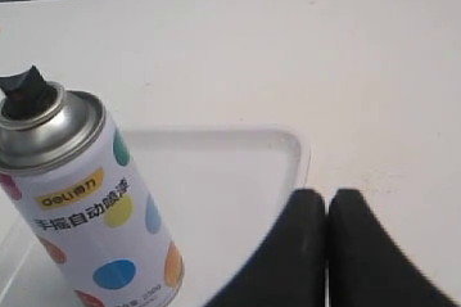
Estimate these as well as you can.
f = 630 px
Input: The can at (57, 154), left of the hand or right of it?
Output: left
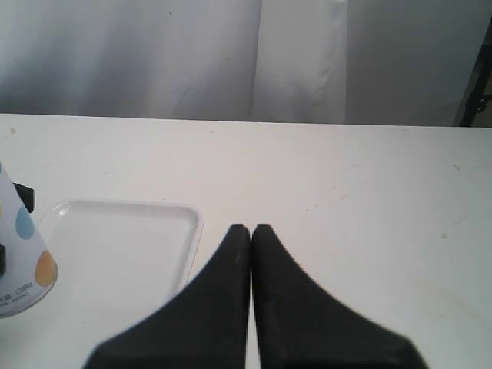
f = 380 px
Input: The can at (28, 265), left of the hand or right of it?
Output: left
